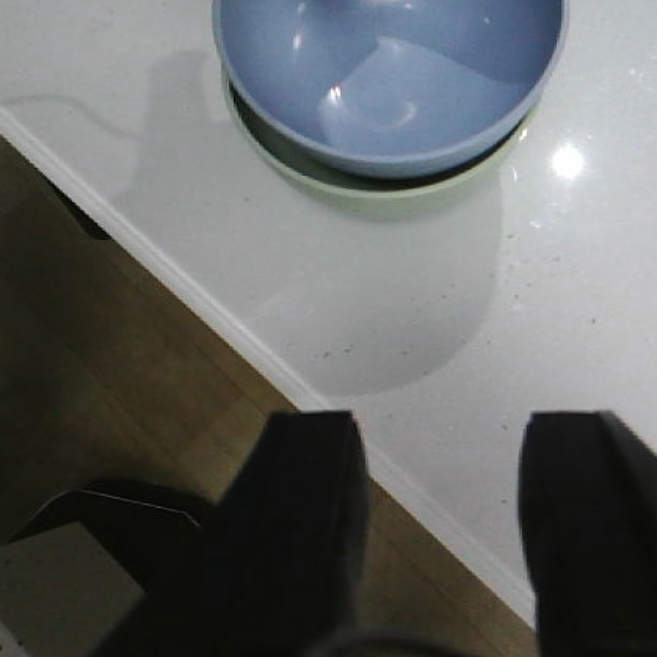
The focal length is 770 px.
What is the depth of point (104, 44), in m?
0.398
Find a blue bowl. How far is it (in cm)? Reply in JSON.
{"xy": [395, 52], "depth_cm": 37.0}
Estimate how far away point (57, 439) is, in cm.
111.2
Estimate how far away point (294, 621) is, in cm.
7.0
